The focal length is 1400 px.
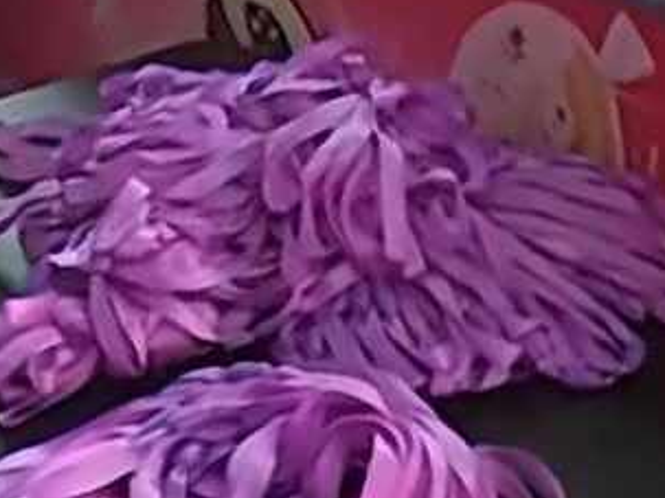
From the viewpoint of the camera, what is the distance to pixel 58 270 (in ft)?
1.932

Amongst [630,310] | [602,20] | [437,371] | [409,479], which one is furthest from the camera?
[602,20]

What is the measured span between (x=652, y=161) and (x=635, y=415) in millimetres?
161

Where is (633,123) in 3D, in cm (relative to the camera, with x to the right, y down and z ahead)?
(15.1, -6.3, 69.6)

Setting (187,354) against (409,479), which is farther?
(187,354)

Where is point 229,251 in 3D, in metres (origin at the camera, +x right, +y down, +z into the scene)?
(-0.045, 0.001, 0.612)

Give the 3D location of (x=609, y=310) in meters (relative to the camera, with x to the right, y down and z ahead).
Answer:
(0.120, 0.027, 0.604)

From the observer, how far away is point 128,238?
1.853ft

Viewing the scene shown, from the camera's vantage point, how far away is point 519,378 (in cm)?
56.9

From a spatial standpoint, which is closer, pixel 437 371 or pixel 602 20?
pixel 437 371

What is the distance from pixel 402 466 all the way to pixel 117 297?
0.170 metres

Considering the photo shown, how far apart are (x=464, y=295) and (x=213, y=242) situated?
0.365 ft

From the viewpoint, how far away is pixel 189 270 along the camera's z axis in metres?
0.586

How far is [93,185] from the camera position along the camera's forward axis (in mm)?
628

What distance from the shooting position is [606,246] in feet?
2.039

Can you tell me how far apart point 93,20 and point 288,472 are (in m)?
0.725

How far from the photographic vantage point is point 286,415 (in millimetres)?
495

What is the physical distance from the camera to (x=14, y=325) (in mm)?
562

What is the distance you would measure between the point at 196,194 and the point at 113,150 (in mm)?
52

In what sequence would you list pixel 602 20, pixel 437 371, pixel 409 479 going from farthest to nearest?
pixel 602 20 > pixel 437 371 > pixel 409 479

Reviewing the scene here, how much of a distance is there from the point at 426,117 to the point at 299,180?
8.5 centimetres

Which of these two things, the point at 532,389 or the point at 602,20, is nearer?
the point at 532,389

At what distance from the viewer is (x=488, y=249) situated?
610mm
